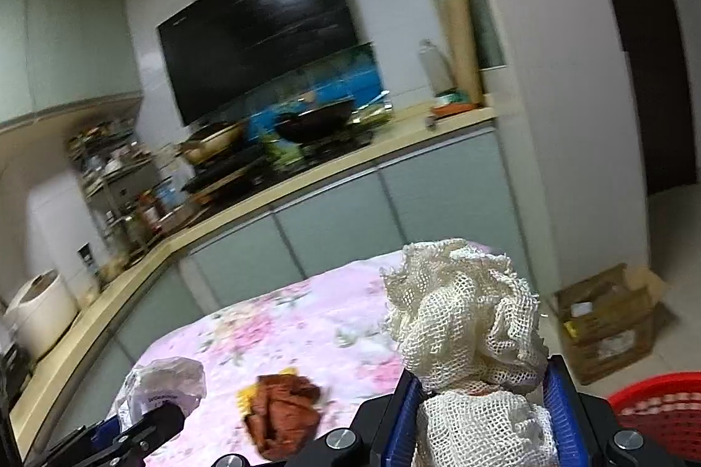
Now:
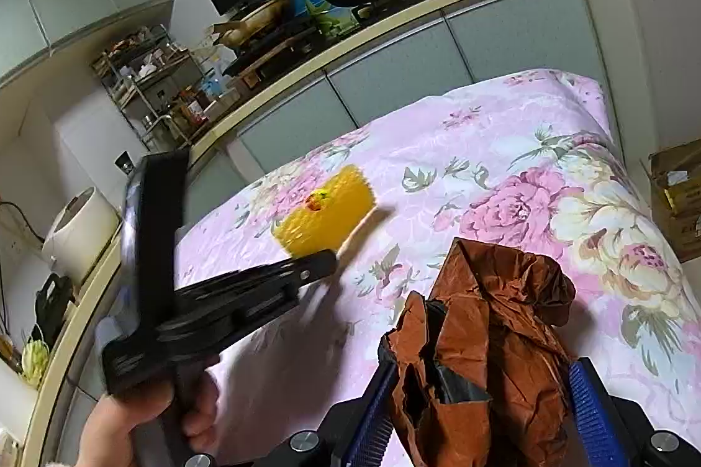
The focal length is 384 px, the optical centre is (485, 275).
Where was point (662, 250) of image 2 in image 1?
hidden
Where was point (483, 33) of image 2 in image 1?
[410, 183]
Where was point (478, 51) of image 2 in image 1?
[404, 198]
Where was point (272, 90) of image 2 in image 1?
[224, 217]
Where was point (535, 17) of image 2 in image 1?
[455, 169]
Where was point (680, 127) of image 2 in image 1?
[581, 264]
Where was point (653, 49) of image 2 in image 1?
[554, 198]
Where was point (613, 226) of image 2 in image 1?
hidden
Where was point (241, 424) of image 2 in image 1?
out of view
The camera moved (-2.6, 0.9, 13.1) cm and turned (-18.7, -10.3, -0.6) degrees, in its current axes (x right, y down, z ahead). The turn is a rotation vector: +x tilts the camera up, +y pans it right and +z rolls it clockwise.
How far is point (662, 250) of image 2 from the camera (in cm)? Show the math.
Same point in image 1: hidden, so can't triangulate
Estimated depth ≈ 19.2 cm
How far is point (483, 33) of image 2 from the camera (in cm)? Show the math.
Same point in image 1: (410, 183)
Lens distortion: too large to triangulate
Estimated depth ≈ 87.3 cm
